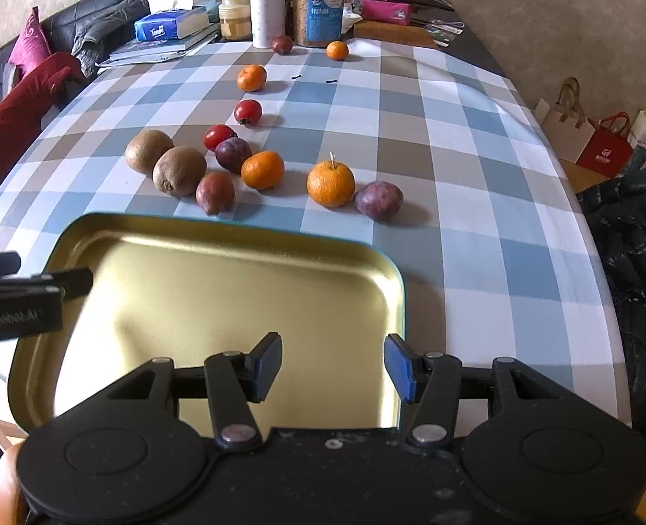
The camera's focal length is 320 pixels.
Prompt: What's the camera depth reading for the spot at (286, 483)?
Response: 0.044 meters.

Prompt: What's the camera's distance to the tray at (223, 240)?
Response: 0.256 meters.

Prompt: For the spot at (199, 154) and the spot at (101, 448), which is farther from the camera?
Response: The spot at (199, 154).

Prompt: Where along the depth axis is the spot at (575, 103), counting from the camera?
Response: 1.326 meters.

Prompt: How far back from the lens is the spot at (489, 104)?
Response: 0.423 meters.

